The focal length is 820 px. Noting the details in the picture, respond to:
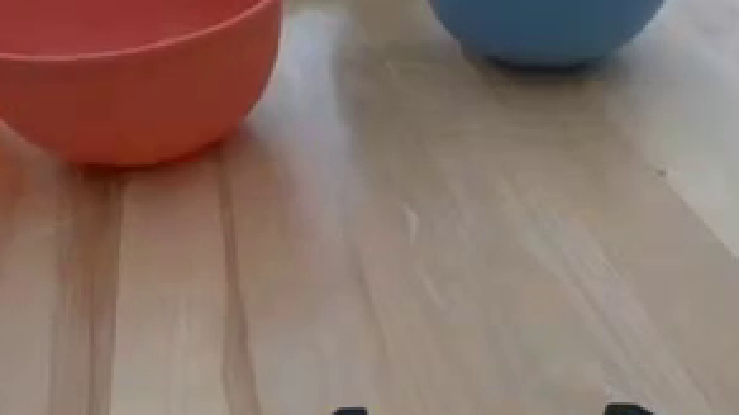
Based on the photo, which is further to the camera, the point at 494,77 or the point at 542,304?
the point at 494,77

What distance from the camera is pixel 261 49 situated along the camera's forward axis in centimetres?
36.5

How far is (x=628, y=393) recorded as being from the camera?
0.832 ft

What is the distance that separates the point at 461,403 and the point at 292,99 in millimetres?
226

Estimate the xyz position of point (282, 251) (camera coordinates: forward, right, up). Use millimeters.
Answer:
(326, -34, -18)

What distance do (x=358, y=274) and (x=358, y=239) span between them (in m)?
0.023

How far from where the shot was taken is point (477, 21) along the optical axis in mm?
418

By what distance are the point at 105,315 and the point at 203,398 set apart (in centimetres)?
6.2

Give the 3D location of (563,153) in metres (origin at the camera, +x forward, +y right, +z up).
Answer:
(0.377, 0.089, 0.024)

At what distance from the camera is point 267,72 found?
1.247 ft

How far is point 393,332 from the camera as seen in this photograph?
284 millimetres

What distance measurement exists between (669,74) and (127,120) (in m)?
0.276

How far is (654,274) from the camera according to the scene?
30.2 centimetres

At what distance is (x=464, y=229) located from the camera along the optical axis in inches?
13.09

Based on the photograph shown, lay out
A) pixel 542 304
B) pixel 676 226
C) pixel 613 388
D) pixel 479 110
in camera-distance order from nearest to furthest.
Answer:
pixel 613 388, pixel 542 304, pixel 676 226, pixel 479 110

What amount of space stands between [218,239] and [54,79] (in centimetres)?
8.6

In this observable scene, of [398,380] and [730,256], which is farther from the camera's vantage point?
[730,256]

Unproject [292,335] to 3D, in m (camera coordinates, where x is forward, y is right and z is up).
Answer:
(0.286, -0.027, -0.045)

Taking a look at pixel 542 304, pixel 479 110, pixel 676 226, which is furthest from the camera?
pixel 479 110

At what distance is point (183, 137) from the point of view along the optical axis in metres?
0.361

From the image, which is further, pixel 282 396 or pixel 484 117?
pixel 484 117

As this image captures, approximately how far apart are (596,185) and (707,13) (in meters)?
0.210

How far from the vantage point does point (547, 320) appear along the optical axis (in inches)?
11.20
